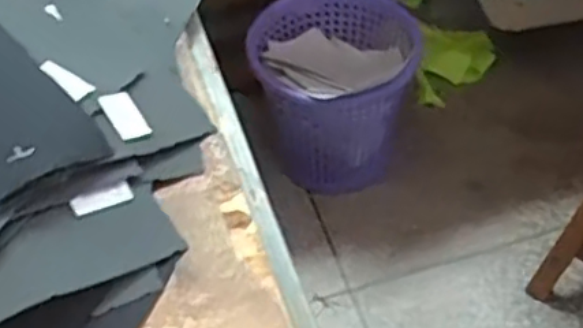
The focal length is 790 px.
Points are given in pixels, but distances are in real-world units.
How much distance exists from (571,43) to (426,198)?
461 millimetres

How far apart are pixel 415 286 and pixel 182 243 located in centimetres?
96.7

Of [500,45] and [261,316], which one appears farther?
[500,45]

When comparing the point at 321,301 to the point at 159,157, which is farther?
the point at 321,301

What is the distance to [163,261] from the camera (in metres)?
0.45

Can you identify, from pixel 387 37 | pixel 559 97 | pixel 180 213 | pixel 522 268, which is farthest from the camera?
pixel 559 97

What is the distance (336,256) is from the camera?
56.32 inches

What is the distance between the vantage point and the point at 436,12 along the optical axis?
192.3cm

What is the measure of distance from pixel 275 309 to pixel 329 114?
86.6 centimetres

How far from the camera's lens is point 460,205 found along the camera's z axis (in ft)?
4.89

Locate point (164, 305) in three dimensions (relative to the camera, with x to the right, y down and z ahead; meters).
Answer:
(-0.070, 0.078, 0.439)

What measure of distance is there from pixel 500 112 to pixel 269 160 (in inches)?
19.36

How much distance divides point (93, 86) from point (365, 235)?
0.99m

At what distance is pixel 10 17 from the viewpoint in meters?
0.56

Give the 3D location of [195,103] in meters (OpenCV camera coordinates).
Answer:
(-0.065, -0.041, 0.543)

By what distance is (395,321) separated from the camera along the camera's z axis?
1.31 meters

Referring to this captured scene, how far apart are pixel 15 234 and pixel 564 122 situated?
138.5 centimetres

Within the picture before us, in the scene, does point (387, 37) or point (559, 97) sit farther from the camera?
point (559, 97)

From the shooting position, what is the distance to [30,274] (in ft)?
1.39

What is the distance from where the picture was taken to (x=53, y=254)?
0.43 m

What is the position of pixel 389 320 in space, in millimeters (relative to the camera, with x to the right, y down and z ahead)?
(163, 259, 1310)

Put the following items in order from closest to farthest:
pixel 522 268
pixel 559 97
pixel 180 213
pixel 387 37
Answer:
1. pixel 180 213
2. pixel 522 268
3. pixel 387 37
4. pixel 559 97

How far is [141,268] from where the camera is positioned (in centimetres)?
44.6
